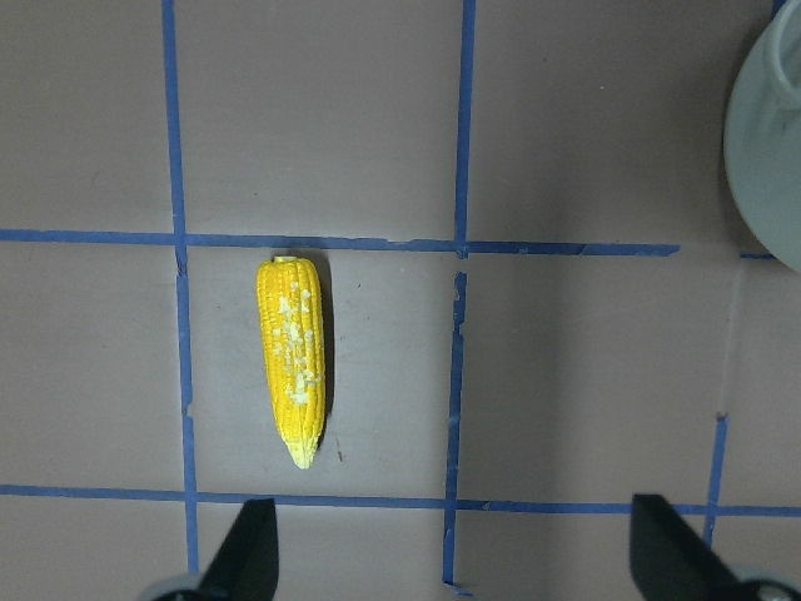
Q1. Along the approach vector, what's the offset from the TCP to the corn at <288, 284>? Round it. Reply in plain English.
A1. The corn at <288, 284> is 30 cm ahead.

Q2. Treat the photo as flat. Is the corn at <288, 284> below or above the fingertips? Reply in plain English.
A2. The corn at <288, 284> appears above the fingertips in the photo.

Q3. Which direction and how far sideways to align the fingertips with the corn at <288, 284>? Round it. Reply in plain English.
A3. Best guess: 10 cm left.

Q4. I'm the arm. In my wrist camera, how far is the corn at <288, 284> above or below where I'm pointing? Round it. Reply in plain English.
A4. You need 4 cm up.

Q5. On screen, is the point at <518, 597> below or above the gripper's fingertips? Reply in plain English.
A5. The point at <518, 597> appears below the gripper's fingertips in the picture.

